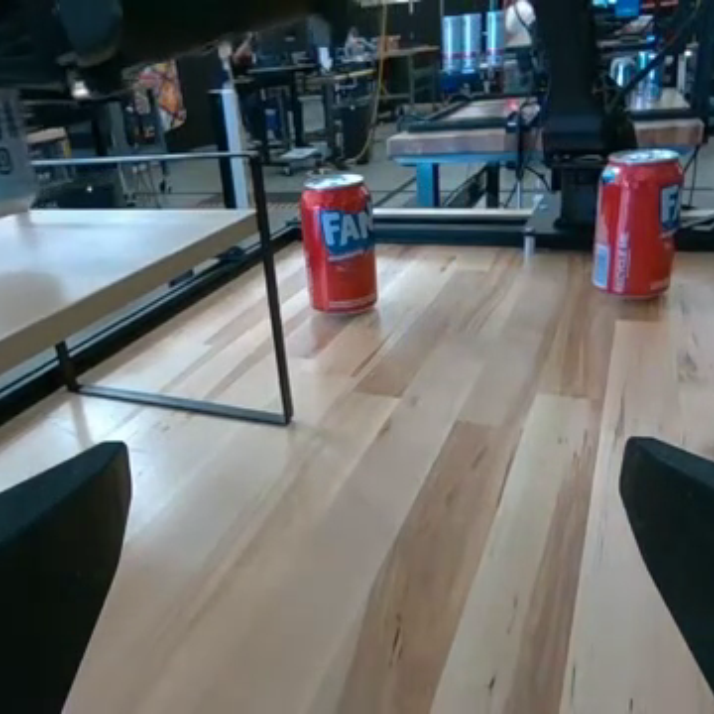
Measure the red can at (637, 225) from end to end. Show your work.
Real span ≈ 12.6 cm
Edges: (631, 297), (644, 148)
Span in pixels = sqrt((644 - 631)^2 + (297 - 148)^2) = 150 px
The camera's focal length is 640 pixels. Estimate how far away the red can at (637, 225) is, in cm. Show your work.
Distance = focal length * real span / span in pixels = 640 * 12.6 / 150 = 53.8 cm
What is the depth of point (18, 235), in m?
0.392
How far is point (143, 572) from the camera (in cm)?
32.5
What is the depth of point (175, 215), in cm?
39.5
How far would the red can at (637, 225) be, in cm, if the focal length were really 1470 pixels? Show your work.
Distance = focal length * real span / span in pixels = 1470 * 12.6 / 150 = 123.5 cm
